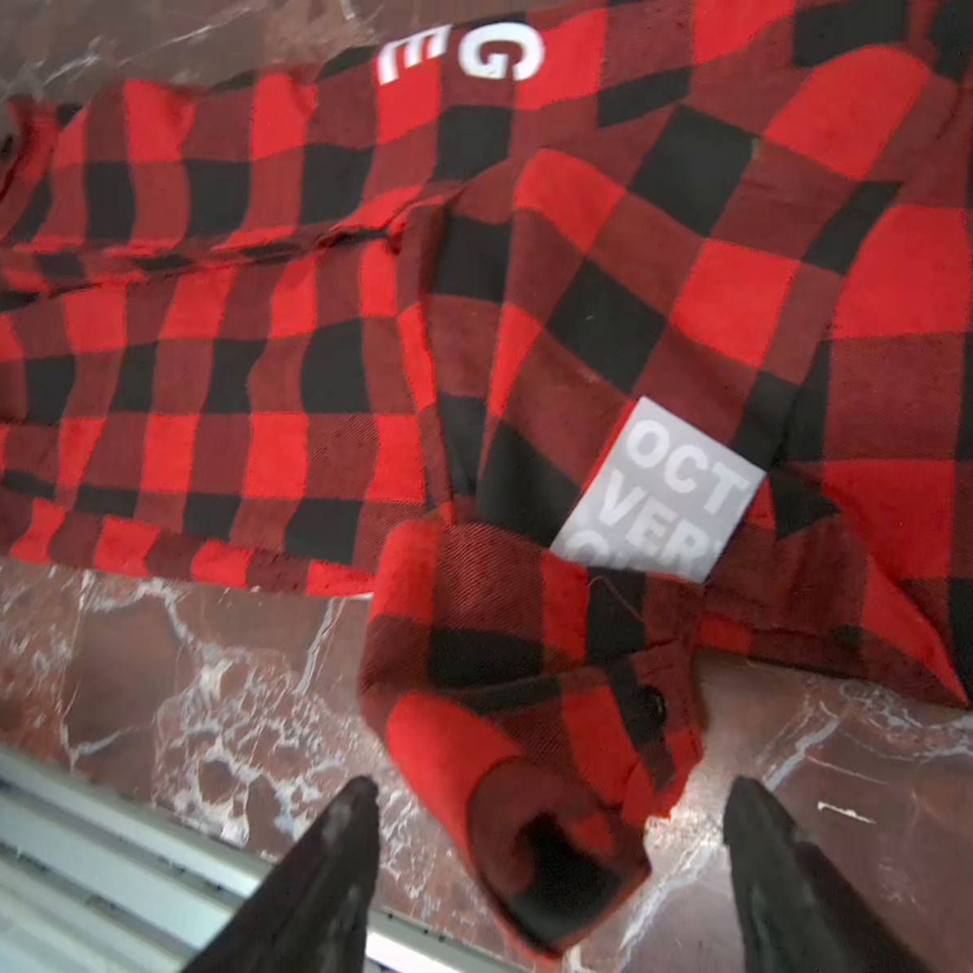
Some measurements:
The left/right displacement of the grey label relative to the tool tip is 4.4 cm right.
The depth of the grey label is 19.3 cm.
